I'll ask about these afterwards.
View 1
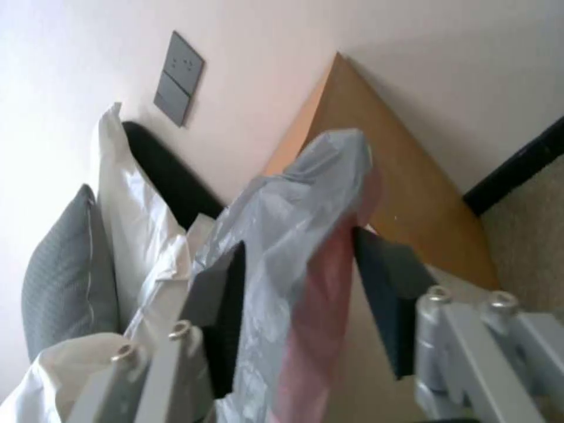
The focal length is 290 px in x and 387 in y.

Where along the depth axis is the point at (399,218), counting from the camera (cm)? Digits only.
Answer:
42.7
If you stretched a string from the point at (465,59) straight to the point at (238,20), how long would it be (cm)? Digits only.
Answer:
47.4
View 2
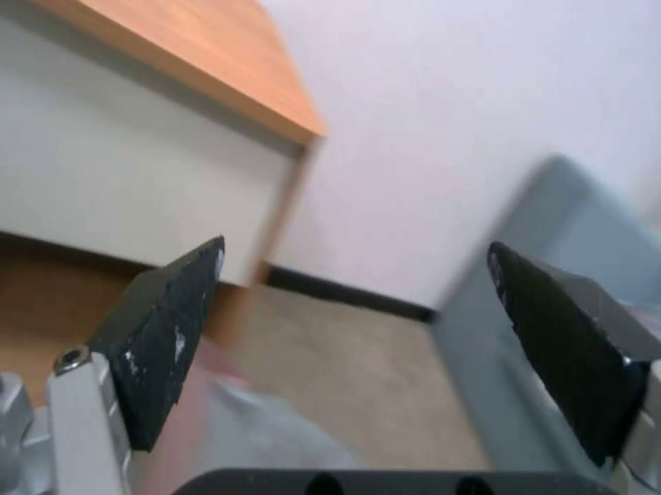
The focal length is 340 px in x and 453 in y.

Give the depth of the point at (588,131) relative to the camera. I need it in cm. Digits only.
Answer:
93.2
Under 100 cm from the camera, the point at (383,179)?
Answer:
Yes
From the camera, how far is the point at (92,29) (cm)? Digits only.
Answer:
19.6
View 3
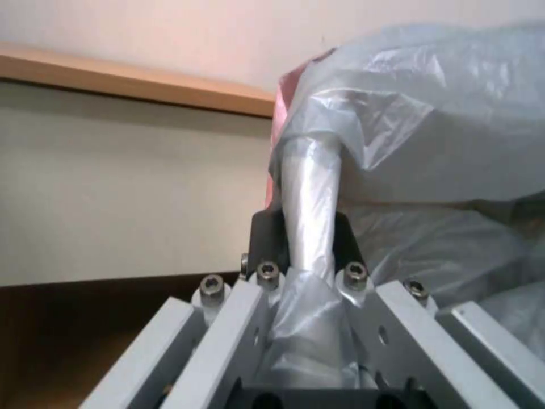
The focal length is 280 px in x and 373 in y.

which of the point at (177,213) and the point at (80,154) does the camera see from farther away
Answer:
point at (177,213)
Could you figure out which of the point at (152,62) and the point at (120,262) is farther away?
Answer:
point at (152,62)
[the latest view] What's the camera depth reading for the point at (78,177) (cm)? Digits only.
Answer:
24.9
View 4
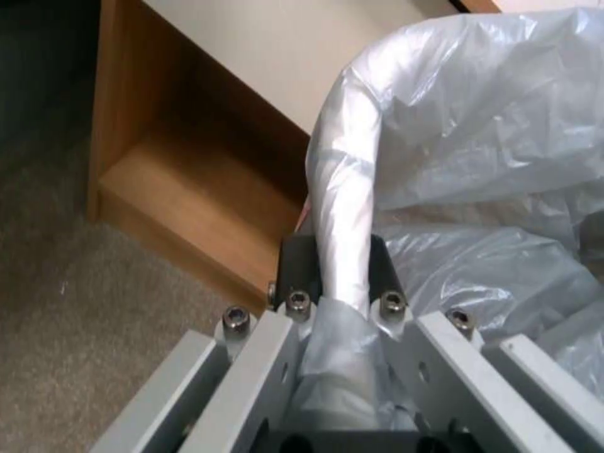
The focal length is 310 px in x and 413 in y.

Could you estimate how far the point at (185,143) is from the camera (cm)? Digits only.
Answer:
56.0
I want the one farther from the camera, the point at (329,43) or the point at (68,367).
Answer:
point at (68,367)
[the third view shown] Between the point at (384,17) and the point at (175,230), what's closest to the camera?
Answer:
point at (175,230)
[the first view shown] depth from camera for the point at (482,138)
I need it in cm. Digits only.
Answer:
62.0
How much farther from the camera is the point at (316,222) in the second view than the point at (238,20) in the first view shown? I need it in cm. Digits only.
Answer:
17.1
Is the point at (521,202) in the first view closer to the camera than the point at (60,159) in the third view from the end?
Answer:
No
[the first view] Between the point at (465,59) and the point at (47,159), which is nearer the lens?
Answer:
point at (465,59)
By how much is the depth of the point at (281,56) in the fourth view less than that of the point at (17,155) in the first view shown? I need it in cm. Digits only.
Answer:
80.8
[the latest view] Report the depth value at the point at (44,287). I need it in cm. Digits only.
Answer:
39.3
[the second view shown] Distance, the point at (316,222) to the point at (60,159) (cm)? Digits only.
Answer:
59.6
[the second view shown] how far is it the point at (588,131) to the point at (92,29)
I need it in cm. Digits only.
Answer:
114.6
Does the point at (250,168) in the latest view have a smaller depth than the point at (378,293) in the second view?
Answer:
Yes
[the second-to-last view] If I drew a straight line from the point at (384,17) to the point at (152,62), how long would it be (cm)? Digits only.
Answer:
54.3
